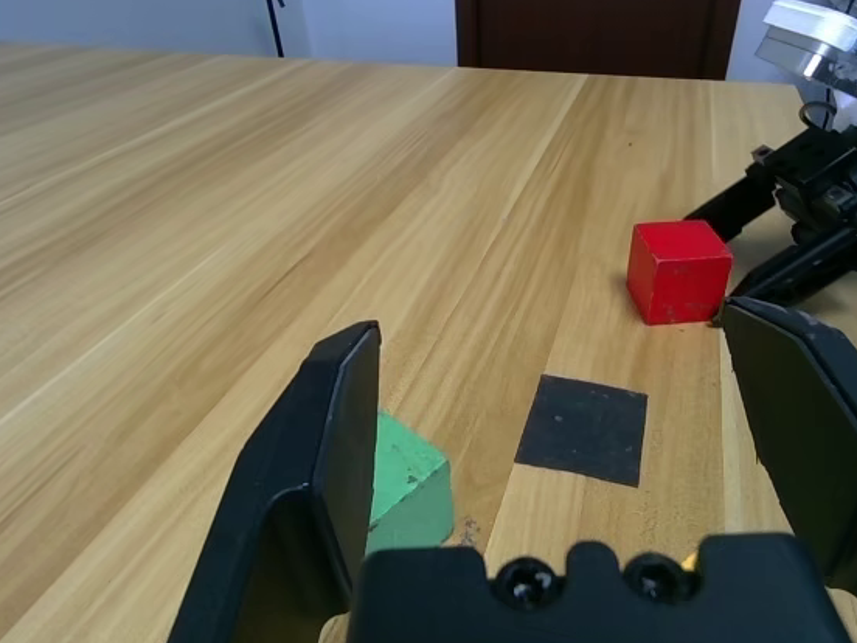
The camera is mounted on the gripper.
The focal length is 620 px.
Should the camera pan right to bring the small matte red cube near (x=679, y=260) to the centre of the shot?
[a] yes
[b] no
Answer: [a] yes
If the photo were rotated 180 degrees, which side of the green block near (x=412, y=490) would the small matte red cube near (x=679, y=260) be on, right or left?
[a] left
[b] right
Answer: [a] left
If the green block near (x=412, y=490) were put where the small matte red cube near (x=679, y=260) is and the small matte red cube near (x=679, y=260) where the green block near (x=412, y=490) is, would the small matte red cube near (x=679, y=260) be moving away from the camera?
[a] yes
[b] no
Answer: [b] no
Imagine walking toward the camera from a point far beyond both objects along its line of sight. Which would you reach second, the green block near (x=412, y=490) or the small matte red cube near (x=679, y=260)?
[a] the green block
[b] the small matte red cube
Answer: [a] the green block
